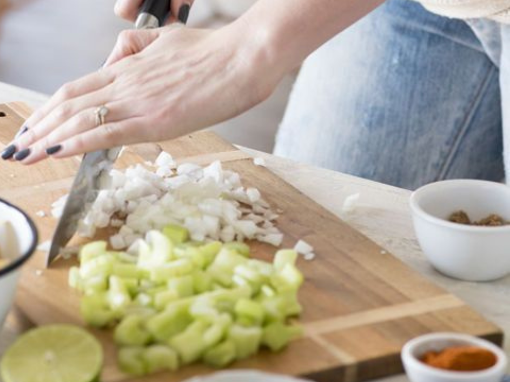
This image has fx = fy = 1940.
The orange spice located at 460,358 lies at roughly 3.8 feet from the camera.
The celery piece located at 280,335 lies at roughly 3.9 feet from the camera.
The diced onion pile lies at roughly 4.4 feet from the camera.
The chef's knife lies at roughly 4.5 feet from the camera.
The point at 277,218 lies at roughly 4.6 feet from the camera.
